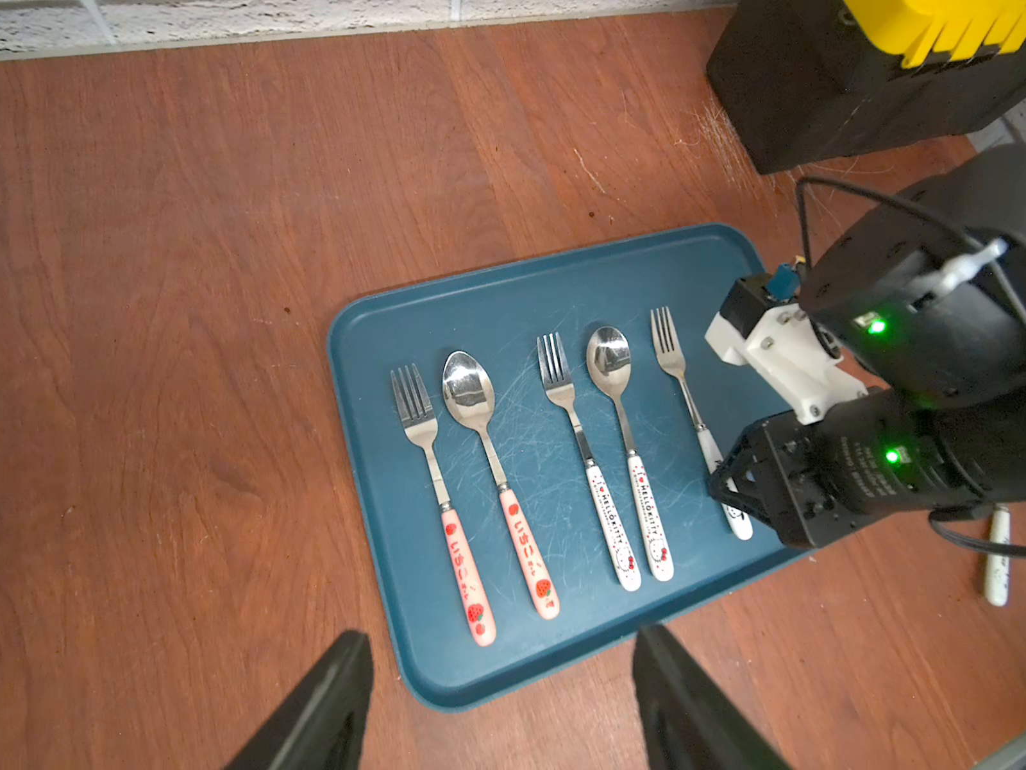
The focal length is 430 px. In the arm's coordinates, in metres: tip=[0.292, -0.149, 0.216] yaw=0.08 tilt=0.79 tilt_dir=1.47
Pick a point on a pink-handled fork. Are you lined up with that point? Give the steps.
Pink-handled fork: pixel (434, 480)
Spot straight below the gripper: (455, 573)
Offset right in the image ~ -0.017 m
Offset up in the image ~ 0.057 m
Image right, in the arm's axes = (cos(yaw), sin(yaw)) = (cos(0.08), sin(0.08)) = (0.997, 0.080)
Image up, in the arm's axes = (-sin(yaw), cos(yaw)) = (-0.080, 0.997)
Move = offset right * image right + offset up * image up = -0.017 * (0.997, 0.080) + 0.057 * (-0.080, 0.997) = (-0.022, 0.055) m
Target = tip + move = (0.292, -0.149) + (-0.022, 0.055) = (0.270, -0.094) m
Length of the move = sqrt((-0.022)**2 + 0.055**2) = 0.059 m
Lined up (within 0.02 m)? 0.059 >= 0.02, so no
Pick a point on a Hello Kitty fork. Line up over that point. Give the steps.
Hello Kitty fork: pixel (574, 427)
Spot straight below the gripper: (455, 573)
Offset right in the image ~ 0.086 m
Offset up in the image ~ 0.095 m
Image right, in the arm's axes = (cos(yaw), sin(yaw)) = (cos(0.08), sin(0.08)) = (0.997, 0.080)
Image up, in the arm's axes = (-sin(yaw), cos(yaw)) = (-0.080, 0.997)
Move = offset right * image right + offset up * image up = 0.086 * (0.997, 0.080) + 0.095 * (-0.080, 0.997) = (0.078, 0.102) m
Target = tip + move = (0.292, -0.149) + (0.078, 0.102) = (0.370, -0.047) m
Length of the move = sqrt(0.078**2 + 0.102**2) = 0.128 m
Lined up before the move (within 0.02 m)? 0.128 >= 0.02, so no
